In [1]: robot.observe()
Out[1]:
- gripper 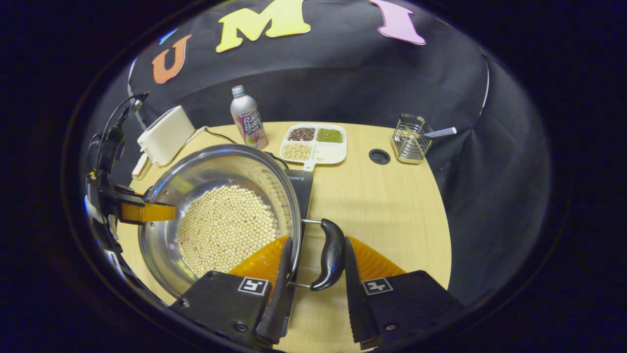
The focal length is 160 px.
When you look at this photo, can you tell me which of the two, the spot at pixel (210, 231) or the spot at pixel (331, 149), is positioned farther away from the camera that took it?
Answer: spot at pixel (331, 149)
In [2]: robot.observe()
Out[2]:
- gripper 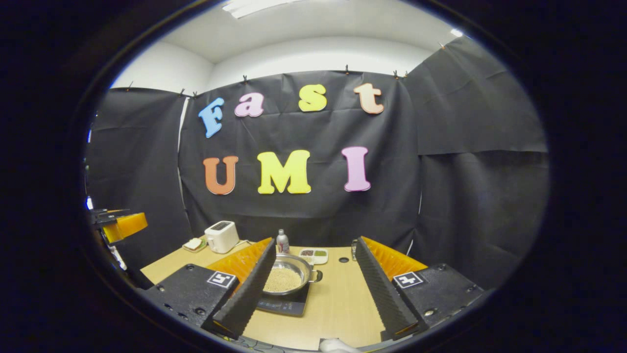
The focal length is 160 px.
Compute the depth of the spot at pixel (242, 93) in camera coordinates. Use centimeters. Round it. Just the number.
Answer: 102
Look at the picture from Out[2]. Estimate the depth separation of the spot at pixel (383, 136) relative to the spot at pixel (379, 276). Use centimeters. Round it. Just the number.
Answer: 83
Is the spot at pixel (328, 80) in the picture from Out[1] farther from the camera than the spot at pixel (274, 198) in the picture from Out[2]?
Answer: No.
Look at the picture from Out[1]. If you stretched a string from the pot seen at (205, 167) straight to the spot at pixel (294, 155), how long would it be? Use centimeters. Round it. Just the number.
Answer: 20
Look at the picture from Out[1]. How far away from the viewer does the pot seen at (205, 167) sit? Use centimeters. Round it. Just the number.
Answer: 21
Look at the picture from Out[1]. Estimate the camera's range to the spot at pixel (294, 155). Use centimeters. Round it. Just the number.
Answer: 36
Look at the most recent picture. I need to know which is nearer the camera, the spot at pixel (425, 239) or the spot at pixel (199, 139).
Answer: spot at pixel (425, 239)
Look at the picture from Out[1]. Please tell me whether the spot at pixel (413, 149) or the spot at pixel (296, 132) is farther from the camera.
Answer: spot at pixel (296, 132)
